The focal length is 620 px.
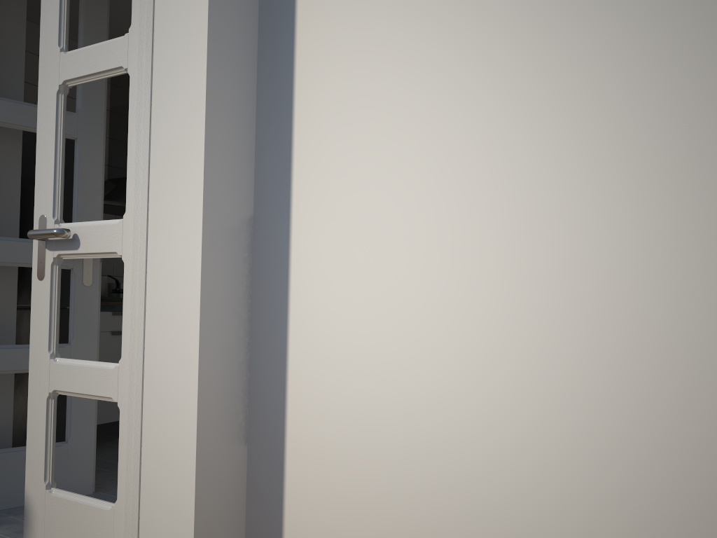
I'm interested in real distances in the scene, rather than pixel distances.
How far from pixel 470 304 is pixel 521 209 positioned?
251 mm

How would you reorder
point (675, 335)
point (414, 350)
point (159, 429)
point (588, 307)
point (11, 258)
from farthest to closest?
point (11, 258) > point (159, 429) > point (414, 350) > point (588, 307) > point (675, 335)

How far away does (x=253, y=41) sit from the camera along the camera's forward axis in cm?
182

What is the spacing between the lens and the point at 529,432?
1410mm

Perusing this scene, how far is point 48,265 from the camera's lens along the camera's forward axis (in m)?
2.04

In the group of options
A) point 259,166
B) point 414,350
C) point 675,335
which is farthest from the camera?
point 259,166

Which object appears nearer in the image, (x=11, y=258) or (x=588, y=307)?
(x=588, y=307)

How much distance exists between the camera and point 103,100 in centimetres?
278

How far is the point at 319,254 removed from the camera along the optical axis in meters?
1.70

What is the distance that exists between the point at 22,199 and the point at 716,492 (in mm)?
3154

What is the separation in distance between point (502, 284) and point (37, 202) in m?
1.57

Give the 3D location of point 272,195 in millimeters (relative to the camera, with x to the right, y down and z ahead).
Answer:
(-249, -283, 1790)

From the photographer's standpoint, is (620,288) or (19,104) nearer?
(620,288)

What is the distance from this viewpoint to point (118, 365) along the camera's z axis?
1.88m

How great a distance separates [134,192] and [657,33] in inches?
54.2

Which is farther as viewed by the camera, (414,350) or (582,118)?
(414,350)

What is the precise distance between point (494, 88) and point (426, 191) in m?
0.29

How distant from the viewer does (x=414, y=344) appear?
1554 millimetres

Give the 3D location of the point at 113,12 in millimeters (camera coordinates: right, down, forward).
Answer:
(-1460, -1672, 3702)

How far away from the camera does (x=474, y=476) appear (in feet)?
4.82

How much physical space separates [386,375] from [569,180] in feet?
2.12

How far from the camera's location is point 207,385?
65.4 inches

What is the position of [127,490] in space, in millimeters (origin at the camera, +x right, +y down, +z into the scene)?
(-651, 557, 1752)
